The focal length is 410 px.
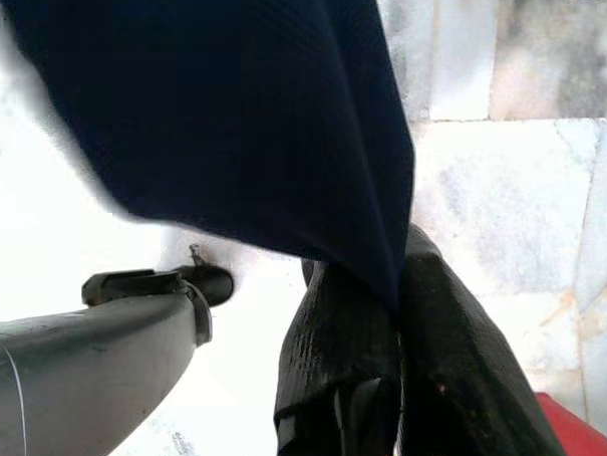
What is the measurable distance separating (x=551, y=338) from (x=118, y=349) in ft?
2.469

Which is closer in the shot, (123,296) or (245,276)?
(123,296)

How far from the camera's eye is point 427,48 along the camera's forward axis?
2.332 feet

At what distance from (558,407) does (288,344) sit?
821 millimetres

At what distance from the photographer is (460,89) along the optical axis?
0.714 metres

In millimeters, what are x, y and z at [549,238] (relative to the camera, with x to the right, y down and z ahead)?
(443, 19, 720)

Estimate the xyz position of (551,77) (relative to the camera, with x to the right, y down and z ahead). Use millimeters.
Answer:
(454, -275, 729)

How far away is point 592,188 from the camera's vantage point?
0.729 m

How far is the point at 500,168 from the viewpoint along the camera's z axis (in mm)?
715

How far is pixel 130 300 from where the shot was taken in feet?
1.011

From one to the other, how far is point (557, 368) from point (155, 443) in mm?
711

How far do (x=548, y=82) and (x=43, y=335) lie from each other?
84.7cm

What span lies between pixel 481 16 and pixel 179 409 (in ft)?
2.835

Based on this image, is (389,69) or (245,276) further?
(245,276)

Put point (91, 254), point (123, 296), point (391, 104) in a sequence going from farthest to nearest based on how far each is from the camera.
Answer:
1. point (91, 254)
2. point (123, 296)
3. point (391, 104)

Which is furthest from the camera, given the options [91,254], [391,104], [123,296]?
[91,254]

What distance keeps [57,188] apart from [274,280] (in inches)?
14.89

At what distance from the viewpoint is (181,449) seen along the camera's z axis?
66.7cm

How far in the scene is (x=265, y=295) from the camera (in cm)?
66.9

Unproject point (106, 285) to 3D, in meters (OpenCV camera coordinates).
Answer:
(-0.160, 0.047, 0.328)

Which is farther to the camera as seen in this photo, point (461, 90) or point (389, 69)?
point (461, 90)

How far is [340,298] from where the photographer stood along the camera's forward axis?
0.205ft

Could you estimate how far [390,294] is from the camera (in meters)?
0.066
